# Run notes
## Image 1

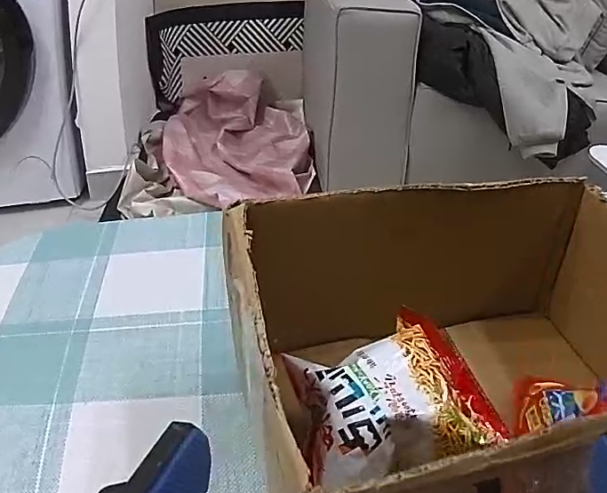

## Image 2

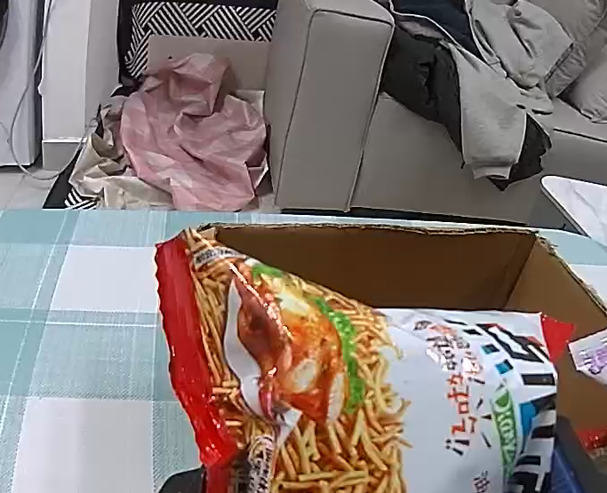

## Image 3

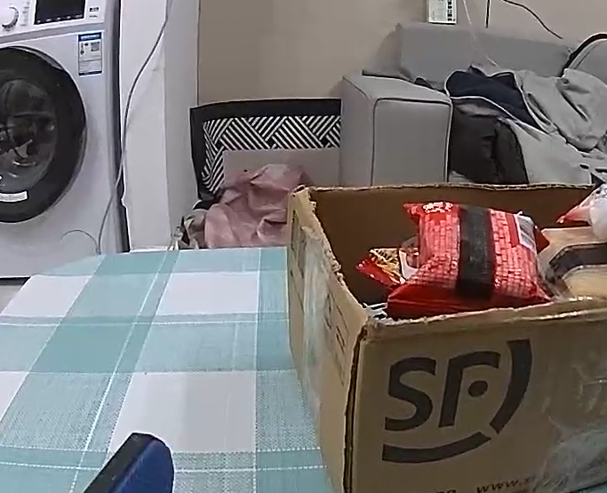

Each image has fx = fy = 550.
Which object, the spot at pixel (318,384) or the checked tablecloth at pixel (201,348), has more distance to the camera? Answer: the checked tablecloth at pixel (201,348)
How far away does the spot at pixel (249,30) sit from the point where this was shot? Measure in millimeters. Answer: 1836 mm
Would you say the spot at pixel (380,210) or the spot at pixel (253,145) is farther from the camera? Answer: the spot at pixel (253,145)
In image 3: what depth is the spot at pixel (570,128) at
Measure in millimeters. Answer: 1349 mm
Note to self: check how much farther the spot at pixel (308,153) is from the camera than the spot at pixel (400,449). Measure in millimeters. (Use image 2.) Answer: 1170 mm
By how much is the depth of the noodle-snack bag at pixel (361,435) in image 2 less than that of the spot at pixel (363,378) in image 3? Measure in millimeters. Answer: 85 mm
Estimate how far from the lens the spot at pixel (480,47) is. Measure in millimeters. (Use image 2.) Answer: 1305 mm
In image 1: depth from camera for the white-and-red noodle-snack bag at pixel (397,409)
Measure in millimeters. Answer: 207 mm
